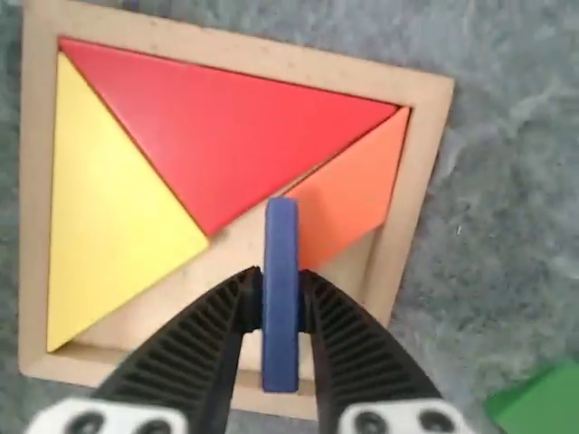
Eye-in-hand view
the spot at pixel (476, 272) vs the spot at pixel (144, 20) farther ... the spot at pixel (476, 272)
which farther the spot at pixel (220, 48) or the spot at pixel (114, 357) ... the spot at pixel (114, 357)
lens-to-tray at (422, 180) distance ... 0.133 m
